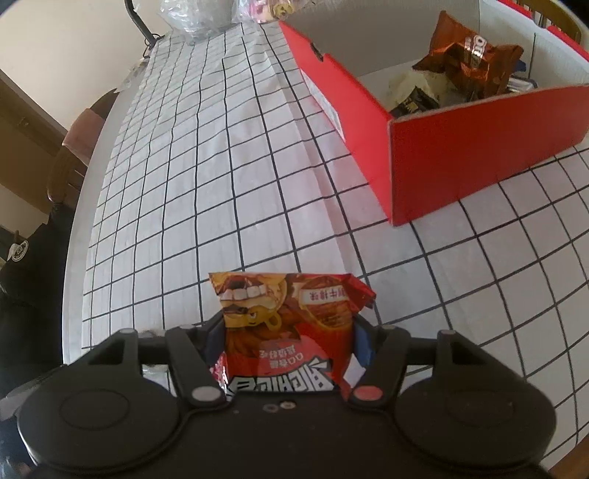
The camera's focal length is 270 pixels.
Input: Can you tell me whether the spot at pixel (462, 262) or the open red box at (434, 147) is closer to the camera?
Output: The open red box at (434, 147)
Input: how far between the open red box at (434, 147) and the red snack packet at (290, 324)
Output: 11.7 centimetres
Input: Depth estimate for the red snack packet at (290, 324), please.
Output: 11.9 centimetres
Input: how far between the spot at pixel (69, 236) and the spot at pixel (110, 191)
Output: 39.9 centimetres
